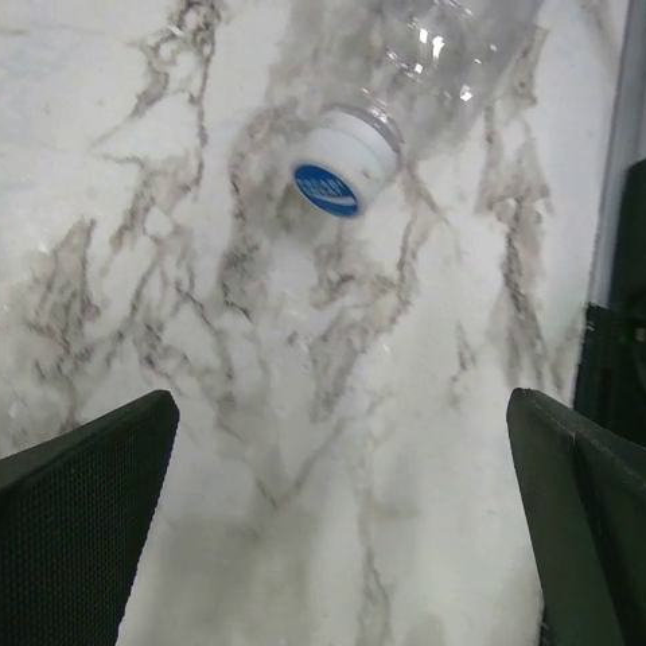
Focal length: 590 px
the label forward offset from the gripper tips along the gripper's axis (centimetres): 7.6
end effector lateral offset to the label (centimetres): 0.7 left
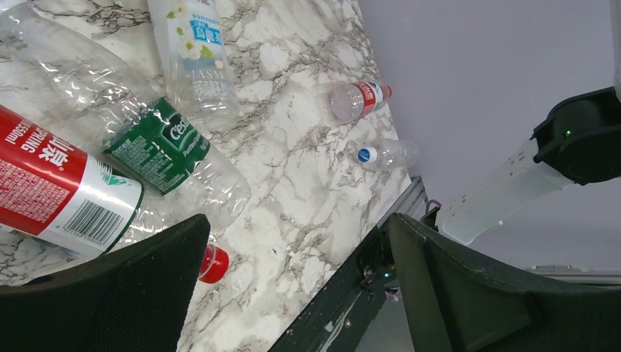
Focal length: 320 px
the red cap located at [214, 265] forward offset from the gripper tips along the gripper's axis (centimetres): 3.8
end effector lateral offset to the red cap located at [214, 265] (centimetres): 7.9 left
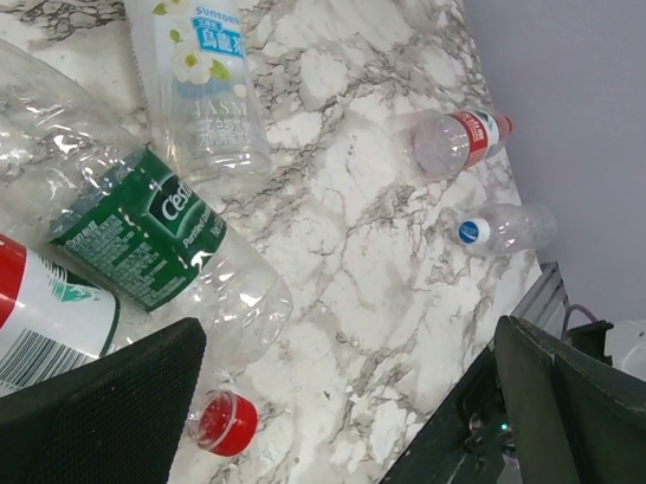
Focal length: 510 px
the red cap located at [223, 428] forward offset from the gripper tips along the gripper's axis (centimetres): 2.3
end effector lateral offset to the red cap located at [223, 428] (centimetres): 7.0 left
